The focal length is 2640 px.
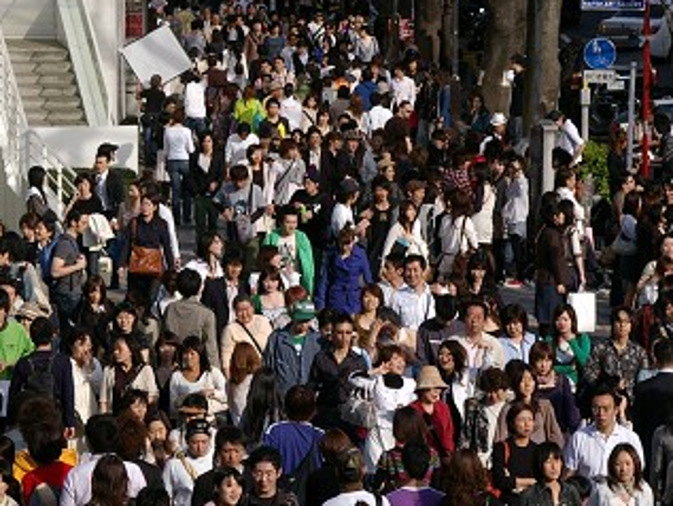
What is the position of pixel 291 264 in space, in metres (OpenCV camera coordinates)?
(-0.33, 0.09, 19.81)

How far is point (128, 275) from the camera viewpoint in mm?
20377

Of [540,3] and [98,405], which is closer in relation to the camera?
[98,405]

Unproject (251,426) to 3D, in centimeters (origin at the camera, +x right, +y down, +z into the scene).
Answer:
(-49, 100, 1522)

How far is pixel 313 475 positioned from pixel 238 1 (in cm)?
4214

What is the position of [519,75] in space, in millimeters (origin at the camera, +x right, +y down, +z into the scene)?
(2652, -2576, 38515)

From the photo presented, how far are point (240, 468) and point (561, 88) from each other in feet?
85.5

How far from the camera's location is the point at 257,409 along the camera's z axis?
602 inches

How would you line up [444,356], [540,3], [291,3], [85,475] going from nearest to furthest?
[85,475] < [444,356] < [540,3] < [291,3]

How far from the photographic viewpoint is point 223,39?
44.2m

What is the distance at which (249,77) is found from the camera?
3653 centimetres

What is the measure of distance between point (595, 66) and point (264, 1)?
79.7 feet

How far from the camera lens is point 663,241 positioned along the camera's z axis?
18990 mm

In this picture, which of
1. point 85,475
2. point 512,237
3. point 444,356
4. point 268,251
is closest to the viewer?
point 85,475

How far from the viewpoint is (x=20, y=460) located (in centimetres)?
1358

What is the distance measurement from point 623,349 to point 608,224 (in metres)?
9.40

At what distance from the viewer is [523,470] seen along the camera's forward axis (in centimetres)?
1340

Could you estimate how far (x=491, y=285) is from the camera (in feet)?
65.4

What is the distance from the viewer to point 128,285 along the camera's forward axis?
67.0ft

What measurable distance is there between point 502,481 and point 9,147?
20.7 meters

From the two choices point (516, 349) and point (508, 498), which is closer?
point (508, 498)

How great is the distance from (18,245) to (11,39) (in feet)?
60.2

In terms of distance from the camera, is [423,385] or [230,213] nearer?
[423,385]
